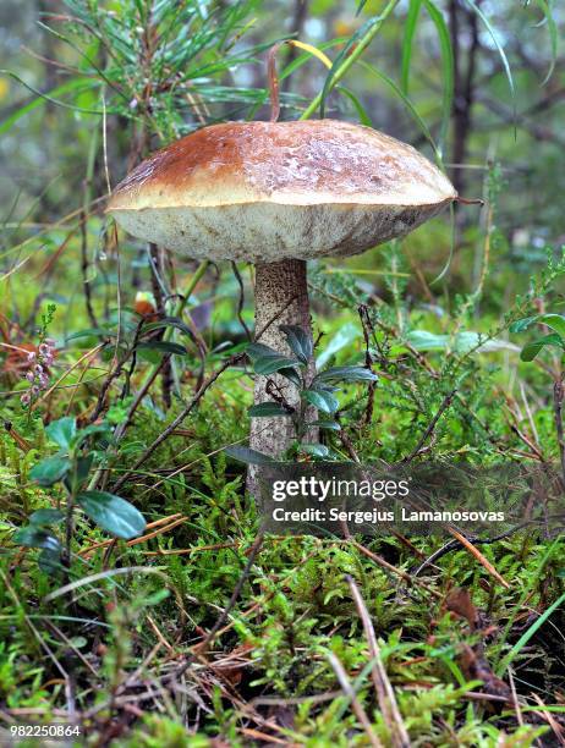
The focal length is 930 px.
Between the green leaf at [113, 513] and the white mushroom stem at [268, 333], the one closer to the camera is the green leaf.
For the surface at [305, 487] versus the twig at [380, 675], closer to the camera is the twig at [380, 675].
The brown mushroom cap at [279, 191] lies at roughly 0.277 metres from the camera.
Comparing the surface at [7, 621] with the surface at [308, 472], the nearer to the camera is the surface at [7, 621].
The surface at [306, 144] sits 0.296 metres from the camera.
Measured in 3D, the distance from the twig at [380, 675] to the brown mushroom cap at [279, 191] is 0.143 metres.
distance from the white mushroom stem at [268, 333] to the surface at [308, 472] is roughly 0.057 metres
